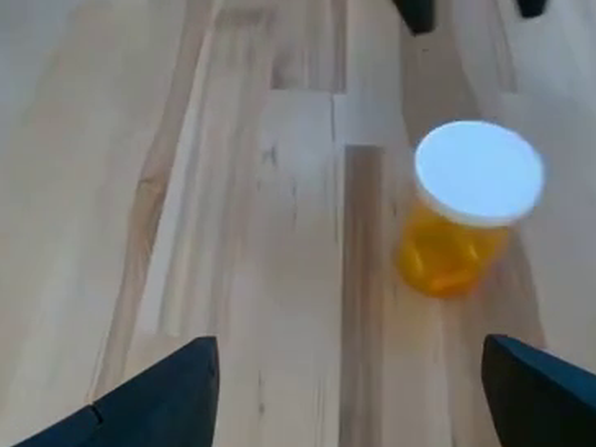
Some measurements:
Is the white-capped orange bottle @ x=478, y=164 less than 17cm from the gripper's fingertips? Yes.
